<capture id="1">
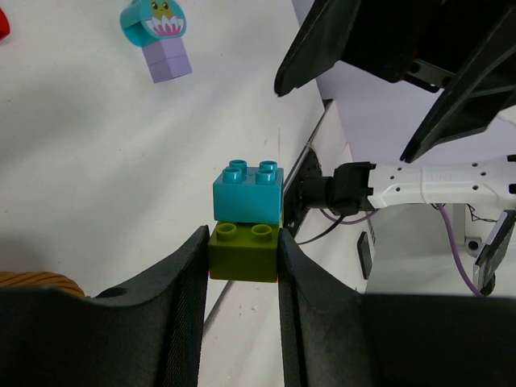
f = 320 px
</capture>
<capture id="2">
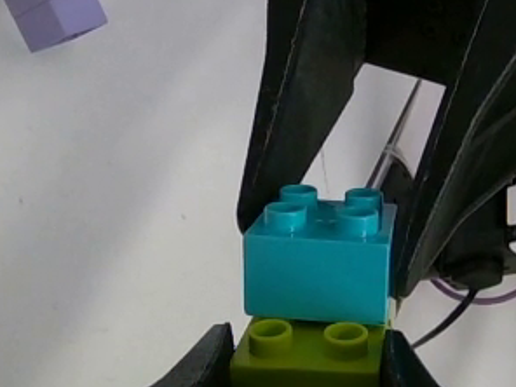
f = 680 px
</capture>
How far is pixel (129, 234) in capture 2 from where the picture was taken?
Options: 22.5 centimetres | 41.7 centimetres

41.7 centimetres

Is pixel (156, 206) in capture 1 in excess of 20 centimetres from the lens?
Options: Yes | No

Yes

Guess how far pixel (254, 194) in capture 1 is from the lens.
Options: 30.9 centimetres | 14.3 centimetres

14.3 centimetres

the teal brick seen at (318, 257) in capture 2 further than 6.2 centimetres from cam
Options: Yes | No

Yes

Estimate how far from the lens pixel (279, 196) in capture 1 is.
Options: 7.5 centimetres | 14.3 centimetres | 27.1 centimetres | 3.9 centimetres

14.3 centimetres

